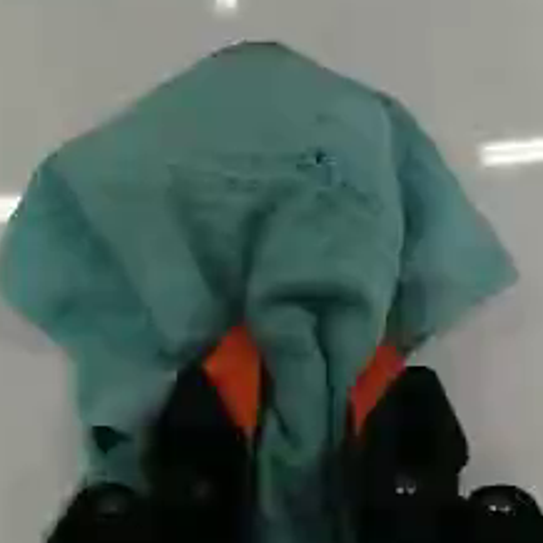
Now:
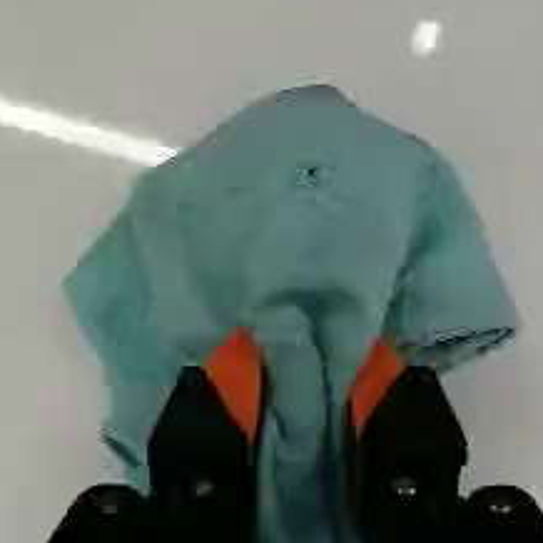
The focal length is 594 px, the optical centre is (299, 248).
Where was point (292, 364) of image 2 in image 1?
moved
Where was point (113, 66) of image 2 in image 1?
out of view
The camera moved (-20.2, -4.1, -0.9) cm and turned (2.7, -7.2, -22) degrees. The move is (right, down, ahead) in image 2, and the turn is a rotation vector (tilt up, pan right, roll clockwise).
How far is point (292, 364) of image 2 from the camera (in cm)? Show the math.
Same point in image 1: it moved, so can't triangulate
Depth by eye ~ 13.0 cm
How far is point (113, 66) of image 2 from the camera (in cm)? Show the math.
Same point in image 1: out of view, so can't triangulate
Depth by eye ~ 28.0 cm
